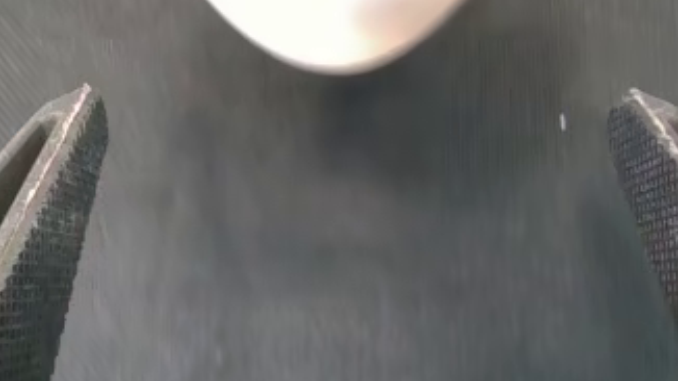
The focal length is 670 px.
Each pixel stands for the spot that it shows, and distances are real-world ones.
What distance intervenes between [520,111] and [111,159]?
0.108m

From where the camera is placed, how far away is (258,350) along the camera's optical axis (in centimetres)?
17.1

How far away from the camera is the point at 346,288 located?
0.172 m

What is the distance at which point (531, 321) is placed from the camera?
0.561 feet

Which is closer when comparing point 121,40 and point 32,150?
point 32,150

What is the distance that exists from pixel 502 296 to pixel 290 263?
0.175 ft

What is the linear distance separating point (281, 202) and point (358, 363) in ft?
0.145

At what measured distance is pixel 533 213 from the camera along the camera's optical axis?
0.570 ft

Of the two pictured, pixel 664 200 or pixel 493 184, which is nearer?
pixel 664 200

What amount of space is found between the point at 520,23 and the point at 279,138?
0.231ft

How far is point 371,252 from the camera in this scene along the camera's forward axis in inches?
6.81

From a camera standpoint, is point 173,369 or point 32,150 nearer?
point 32,150

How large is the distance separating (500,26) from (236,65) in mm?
71

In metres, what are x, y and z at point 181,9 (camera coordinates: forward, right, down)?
(0.180, -0.043, -0.050)

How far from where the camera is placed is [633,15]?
0.178 m

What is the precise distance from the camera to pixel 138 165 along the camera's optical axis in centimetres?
17.6

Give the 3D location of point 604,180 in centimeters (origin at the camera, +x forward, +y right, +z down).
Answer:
(17.4, 6.7, -0.3)

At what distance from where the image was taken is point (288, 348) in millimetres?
171

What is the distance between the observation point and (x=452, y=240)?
0.173m

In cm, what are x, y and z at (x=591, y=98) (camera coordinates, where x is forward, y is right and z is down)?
(17.6, 6.5, -2.4)

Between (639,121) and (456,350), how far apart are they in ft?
0.240
